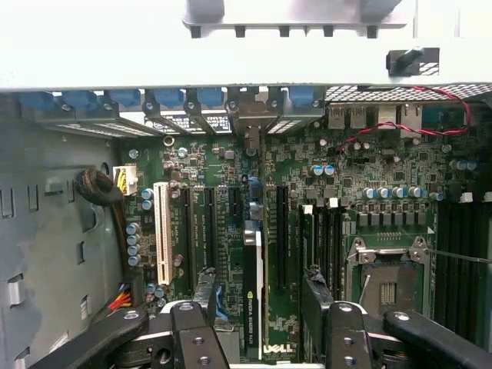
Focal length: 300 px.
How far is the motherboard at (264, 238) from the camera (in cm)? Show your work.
Actual span ≈ 27.3 cm
Opposite edges: (128, 250), (438, 225)
Span in the image = √((438 - 128)² + (250 - 225)²) = 311 px
Depth = focal length × actual span / span in the image = 300 × 27.3 / 311 = 26.3 cm
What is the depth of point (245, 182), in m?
0.261
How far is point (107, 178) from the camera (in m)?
0.227
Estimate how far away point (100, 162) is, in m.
0.234
